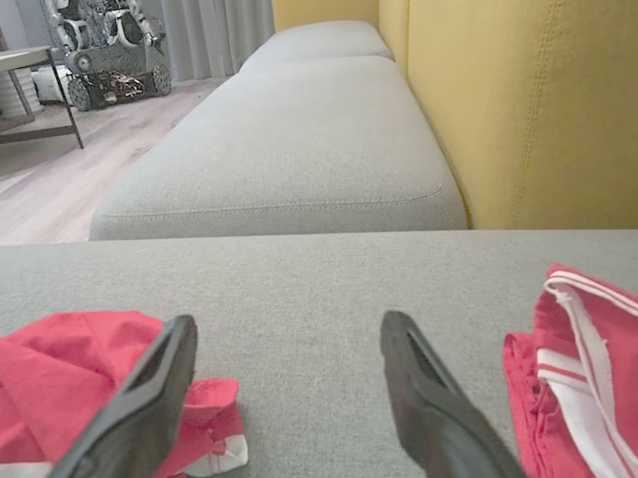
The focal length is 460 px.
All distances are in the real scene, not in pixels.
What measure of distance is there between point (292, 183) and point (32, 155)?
2134 millimetres

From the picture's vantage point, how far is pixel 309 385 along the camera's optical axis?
0.272 m

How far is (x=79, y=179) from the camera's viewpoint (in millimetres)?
1869

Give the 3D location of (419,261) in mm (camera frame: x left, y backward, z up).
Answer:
(-85, -401, -20)

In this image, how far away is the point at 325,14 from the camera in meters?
2.738

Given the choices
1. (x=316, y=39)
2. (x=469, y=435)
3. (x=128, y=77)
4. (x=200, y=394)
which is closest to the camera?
(x=469, y=435)

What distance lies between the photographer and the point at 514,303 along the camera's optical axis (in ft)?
1.091

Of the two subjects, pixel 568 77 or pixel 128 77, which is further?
pixel 128 77

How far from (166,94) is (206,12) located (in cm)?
75.5

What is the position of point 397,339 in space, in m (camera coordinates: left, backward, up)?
(-0.016, -0.095, -0.021)

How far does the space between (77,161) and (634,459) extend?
231.7 cm

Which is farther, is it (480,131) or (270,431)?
(480,131)

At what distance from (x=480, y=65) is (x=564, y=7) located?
17.1 cm

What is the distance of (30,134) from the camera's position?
7.536 feet

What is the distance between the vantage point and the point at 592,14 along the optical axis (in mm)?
471

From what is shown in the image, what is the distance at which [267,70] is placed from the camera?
1.445 meters

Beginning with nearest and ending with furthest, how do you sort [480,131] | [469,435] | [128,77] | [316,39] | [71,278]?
[469,435] < [71,278] < [480,131] < [316,39] < [128,77]

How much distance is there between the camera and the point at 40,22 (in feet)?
11.602

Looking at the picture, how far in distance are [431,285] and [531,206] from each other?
0.908 feet

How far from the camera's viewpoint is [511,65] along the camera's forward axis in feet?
1.796

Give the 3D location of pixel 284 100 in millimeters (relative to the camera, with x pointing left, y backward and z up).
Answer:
(76, -1016, 293)

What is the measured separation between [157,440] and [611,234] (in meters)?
0.479

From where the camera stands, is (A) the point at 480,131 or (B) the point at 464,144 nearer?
(A) the point at 480,131
